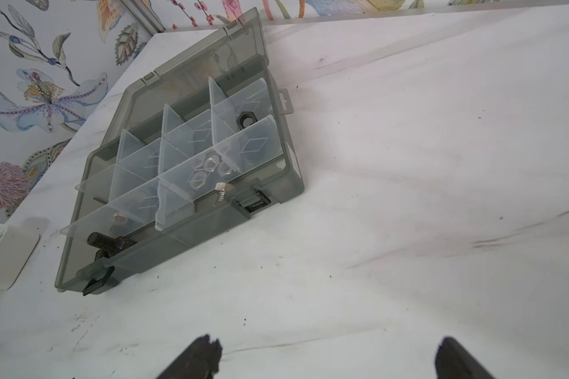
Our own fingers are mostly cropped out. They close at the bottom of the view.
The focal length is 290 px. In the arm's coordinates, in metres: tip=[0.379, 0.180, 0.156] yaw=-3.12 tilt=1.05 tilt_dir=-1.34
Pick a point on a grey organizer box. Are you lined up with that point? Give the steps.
Grey organizer box: pixel (183, 141)
Spot straight below the gripper: (387, 364)
Error right in the image ≈ -0.221 m
Error up in the image ≈ 0.235 m
Image right, in the arm's axes = (cos(yaw), sin(yaw)) = (cos(-3.12), sin(-3.12)) = (-1.000, -0.022)
Image up, in the arm's axes = (-sin(yaw), cos(yaw)) = (0.022, -1.000)
Move = error right × image right + error up × image up = -0.221 × (-1.000, -0.022) + 0.235 × (0.022, -1.000) = (0.226, -0.230) m
New position = tip + move = (0.379, 0.180) + (0.226, -0.230) = (0.605, -0.050) m
Distance to move = √(0.226² + (-0.230)²) = 0.322 m
Lined up (within 0.02 m)? 0.322 ≥ 0.02, so no
